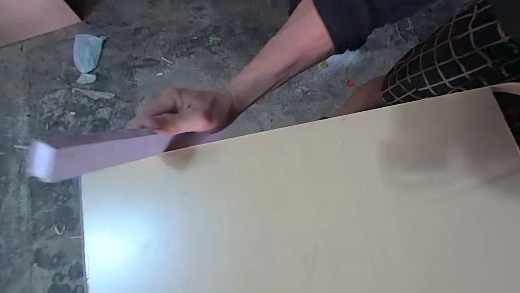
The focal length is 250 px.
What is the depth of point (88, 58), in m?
1.196
